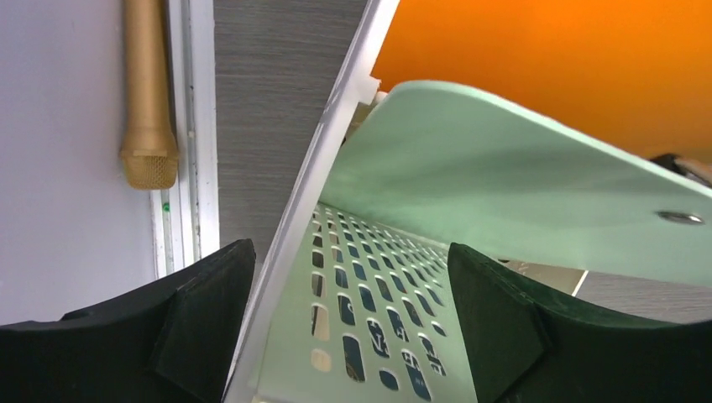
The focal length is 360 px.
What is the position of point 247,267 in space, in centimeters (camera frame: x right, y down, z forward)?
(-4.2, 2.5, 14.0)

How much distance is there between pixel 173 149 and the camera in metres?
0.334

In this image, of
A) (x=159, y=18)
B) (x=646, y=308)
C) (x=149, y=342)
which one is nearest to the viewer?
(x=149, y=342)

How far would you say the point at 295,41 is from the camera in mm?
331

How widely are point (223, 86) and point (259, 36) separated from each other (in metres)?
0.055

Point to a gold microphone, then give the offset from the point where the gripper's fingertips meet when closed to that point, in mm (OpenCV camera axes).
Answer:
[149, 101], offset (-183, -109, 174)

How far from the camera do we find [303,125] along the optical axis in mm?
346

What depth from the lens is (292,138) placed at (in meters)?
0.348

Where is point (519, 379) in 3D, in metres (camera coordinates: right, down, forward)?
(0.039, 0.042, 0.085)

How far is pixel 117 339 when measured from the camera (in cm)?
6.4

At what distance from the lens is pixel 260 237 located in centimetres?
36.5

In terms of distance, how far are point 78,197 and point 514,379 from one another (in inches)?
12.36

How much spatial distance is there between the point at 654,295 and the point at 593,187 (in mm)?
433

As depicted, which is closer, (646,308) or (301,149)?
(301,149)

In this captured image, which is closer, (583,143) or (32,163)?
(583,143)

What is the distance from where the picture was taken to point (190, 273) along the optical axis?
0.104m

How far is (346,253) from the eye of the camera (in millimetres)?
233
